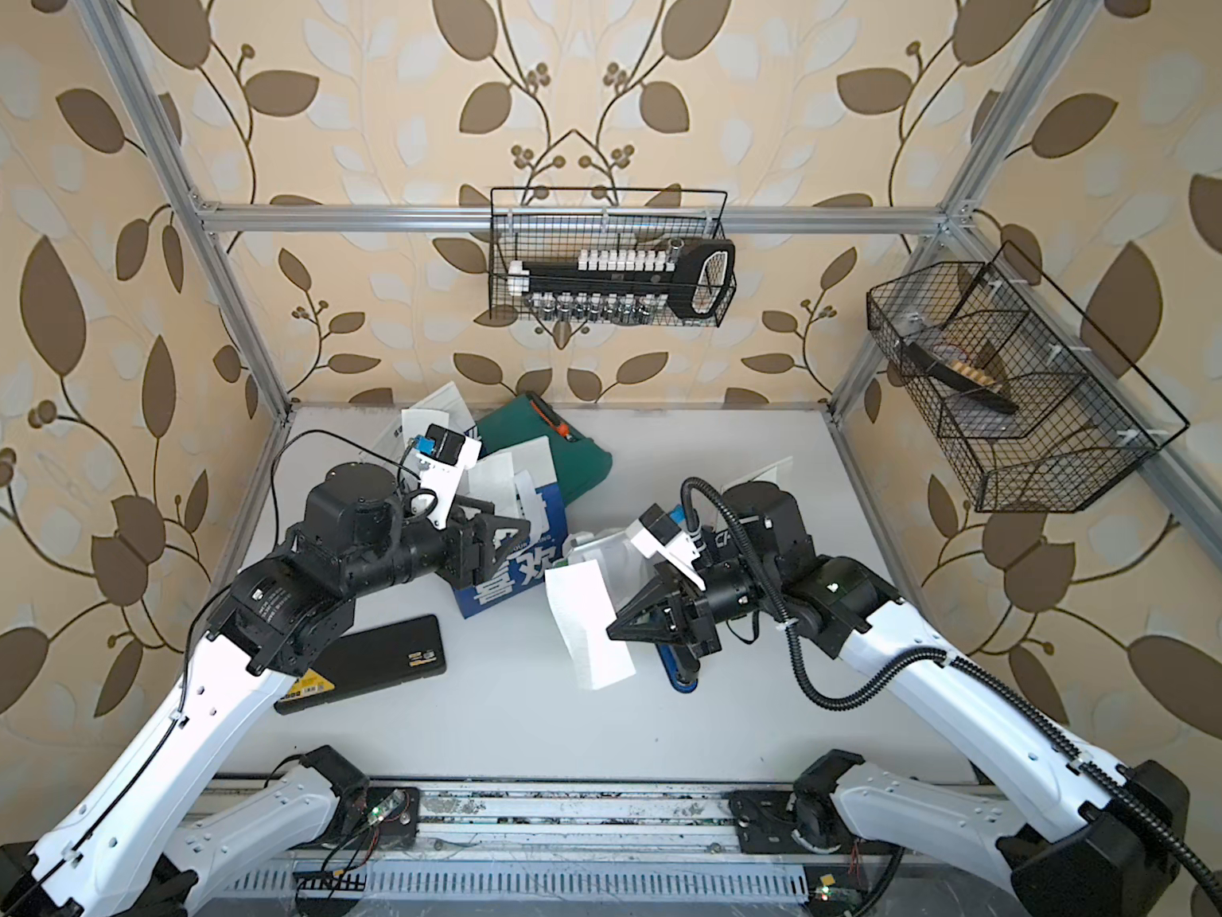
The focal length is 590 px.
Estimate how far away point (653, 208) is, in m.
0.931
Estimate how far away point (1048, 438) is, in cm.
73.2
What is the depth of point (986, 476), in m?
0.643
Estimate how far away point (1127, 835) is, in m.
0.380
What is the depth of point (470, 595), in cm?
89.8
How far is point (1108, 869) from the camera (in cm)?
37.6
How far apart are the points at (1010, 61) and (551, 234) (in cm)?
64.8
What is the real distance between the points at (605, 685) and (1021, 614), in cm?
64.3
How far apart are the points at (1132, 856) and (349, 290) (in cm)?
112.4
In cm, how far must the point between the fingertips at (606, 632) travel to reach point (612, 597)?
4.0
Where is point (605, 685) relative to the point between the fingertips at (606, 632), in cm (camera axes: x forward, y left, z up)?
1.1, 0.0, -6.1
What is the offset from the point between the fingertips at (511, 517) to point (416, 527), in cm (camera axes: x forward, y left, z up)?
-9.2, 8.5, -0.1
